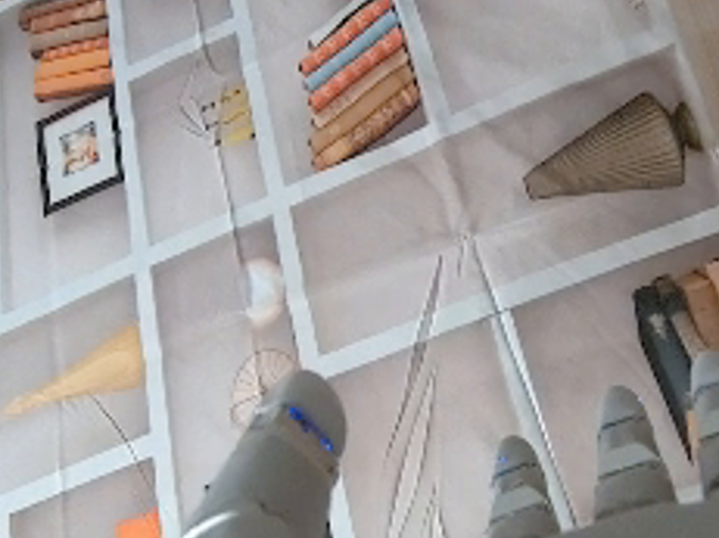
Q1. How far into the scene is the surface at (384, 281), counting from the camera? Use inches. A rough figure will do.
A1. Depth: 22 inches.

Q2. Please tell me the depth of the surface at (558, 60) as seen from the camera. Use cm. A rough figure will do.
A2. Roughly 55 centimeters from the viewpoint.

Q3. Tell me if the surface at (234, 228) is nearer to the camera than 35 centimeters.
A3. no

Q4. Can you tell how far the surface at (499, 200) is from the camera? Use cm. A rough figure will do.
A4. About 53 centimeters from the camera.

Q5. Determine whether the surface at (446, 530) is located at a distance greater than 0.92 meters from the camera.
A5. no

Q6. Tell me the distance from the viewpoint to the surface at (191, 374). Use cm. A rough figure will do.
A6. Its depth is about 59 centimeters.

